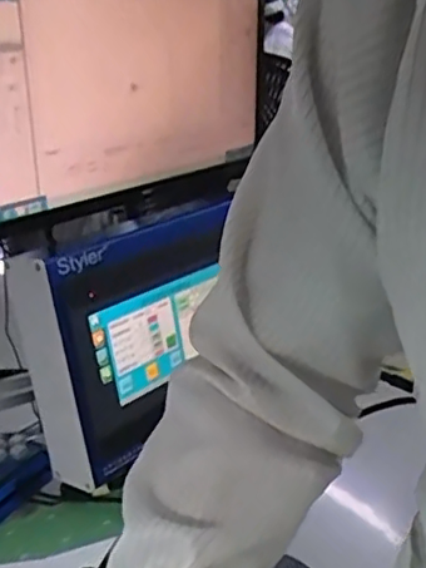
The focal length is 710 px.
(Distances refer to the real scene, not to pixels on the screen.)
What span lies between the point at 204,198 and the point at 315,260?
53.3 cm

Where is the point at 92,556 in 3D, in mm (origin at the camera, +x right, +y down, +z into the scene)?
(-131, 295, 756)

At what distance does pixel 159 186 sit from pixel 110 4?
0.198 m

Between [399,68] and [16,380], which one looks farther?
[16,380]

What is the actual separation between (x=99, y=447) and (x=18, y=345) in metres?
1.528

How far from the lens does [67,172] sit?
0.721 metres

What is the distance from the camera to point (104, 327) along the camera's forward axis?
778mm

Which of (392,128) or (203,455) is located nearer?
(392,128)

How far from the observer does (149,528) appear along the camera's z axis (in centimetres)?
35.7

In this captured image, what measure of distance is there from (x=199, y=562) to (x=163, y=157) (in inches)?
21.91

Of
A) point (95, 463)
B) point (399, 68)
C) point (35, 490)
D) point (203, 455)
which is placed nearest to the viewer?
point (399, 68)

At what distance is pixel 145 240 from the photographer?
800 millimetres

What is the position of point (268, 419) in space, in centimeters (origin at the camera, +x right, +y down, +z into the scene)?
(3.1, 7.7, 39.9)

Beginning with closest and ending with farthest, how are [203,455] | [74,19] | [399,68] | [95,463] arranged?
[399,68], [203,455], [74,19], [95,463]

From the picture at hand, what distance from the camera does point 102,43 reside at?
735 millimetres

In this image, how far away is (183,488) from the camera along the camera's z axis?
1.257 ft

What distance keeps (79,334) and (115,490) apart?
0.739ft

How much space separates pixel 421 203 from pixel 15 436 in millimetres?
775

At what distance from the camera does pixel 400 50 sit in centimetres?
26.0

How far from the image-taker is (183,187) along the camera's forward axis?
84.5 cm

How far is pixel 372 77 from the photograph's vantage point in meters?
0.269

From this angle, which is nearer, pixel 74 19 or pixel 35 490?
pixel 74 19

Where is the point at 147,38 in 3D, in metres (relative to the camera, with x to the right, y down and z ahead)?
(-0.072, -0.268, 0.784)
